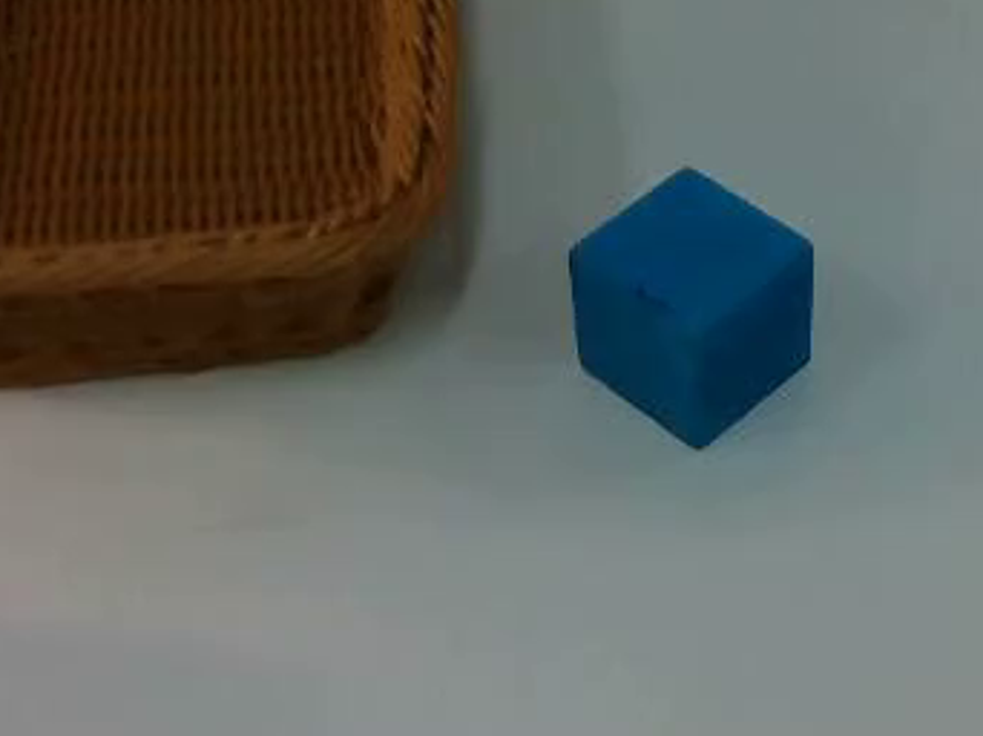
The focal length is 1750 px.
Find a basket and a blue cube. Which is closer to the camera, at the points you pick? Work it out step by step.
Basket: at (116, 113), depth ≈ 59.1 cm
Blue cube: at (691, 286), depth ≈ 47.4 cm
Compare the depths: 47.4 < 59.1
Closer to the camera: blue cube
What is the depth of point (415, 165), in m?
0.484
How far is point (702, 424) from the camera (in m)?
0.494
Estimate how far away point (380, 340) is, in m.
0.534
